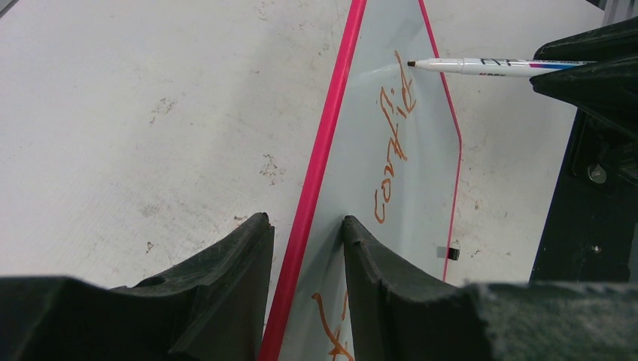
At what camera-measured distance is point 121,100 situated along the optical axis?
36.9 cm

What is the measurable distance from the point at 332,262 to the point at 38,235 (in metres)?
0.34

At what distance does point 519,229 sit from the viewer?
41.8cm

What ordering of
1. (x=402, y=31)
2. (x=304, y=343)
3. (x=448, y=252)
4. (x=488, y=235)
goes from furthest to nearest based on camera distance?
(x=488, y=235)
(x=448, y=252)
(x=402, y=31)
(x=304, y=343)

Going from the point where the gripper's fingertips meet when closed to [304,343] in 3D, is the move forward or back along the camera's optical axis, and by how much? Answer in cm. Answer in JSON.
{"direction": "back", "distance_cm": 2.3}

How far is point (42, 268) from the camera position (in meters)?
0.32

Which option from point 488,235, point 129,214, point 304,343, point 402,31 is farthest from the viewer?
point 488,235

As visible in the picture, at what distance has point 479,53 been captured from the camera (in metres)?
0.47

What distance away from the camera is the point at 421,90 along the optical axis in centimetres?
23.9

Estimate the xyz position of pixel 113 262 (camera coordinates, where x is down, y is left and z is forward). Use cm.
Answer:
(8.0, 20.8, 33.0)

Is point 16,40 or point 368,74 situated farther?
point 16,40

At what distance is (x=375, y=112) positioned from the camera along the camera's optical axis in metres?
0.17

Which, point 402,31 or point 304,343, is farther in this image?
point 402,31

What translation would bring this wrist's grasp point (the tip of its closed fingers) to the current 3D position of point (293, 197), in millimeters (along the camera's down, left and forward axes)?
(-2, 22, 227)

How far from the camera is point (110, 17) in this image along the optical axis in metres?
0.39

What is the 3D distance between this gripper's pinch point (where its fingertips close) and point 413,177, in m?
0.12

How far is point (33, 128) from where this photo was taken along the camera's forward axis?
0.35 metres

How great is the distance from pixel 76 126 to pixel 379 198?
0.35 m

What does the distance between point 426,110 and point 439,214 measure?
0.352ft

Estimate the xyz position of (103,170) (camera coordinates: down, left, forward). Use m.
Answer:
(-0.015, 0.231, 0.349)

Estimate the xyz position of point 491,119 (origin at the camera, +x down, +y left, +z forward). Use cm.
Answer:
(-9.1, -24.3, 44.9)

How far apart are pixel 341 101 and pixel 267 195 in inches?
9.62

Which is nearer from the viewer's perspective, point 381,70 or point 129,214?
point 381,70

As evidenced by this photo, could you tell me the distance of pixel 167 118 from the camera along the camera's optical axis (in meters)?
0.37

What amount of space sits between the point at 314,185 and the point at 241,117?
285 millimetres

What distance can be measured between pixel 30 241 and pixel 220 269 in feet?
1.17

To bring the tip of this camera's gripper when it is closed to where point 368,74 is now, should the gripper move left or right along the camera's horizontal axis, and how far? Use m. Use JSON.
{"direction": "right", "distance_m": 0.031}
